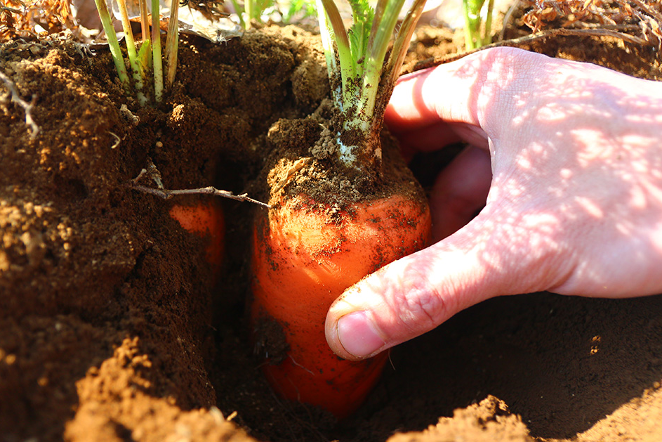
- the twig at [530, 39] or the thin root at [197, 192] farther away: twig
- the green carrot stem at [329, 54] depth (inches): 6
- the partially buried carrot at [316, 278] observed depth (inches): 6
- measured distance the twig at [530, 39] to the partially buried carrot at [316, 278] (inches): 5
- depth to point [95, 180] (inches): 5
